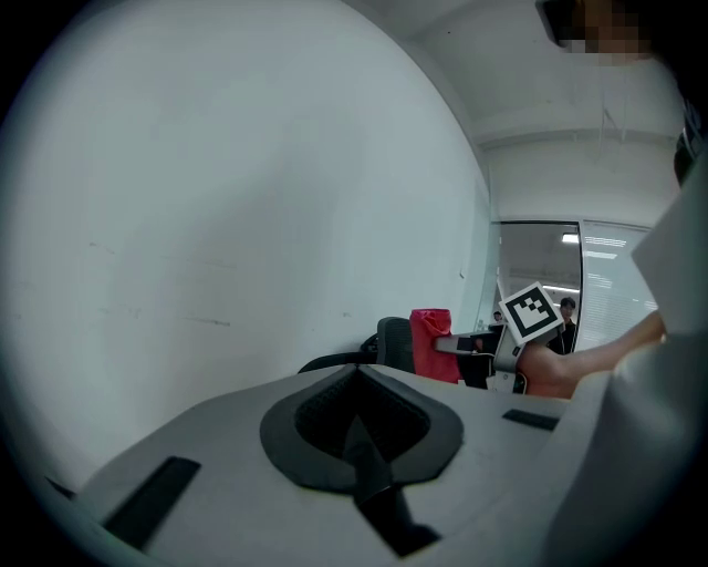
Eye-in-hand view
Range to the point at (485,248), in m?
1.164 m, roughly.
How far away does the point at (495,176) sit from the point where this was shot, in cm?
Somewhere near 146.6 cm.
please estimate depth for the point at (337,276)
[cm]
38.6 cm.
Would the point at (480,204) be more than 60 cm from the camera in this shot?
yes
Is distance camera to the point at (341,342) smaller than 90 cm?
yes
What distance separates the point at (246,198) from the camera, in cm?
Roughly 25.1 cm from the viewpoint.
